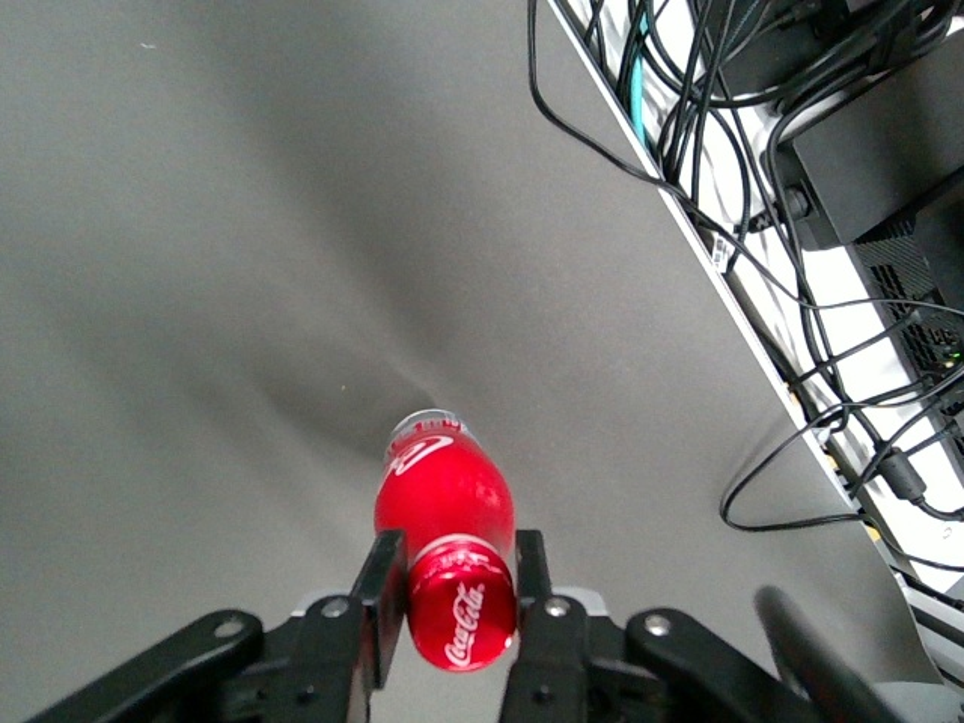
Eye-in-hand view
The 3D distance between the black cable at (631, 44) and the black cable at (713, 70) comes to 56 mm.
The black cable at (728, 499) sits 414 mm from the camera.
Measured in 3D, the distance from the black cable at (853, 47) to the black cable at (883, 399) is 246 mm.
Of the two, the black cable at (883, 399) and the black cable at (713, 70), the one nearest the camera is the black cable at (713, 70).
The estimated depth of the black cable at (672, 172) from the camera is 396 mm.
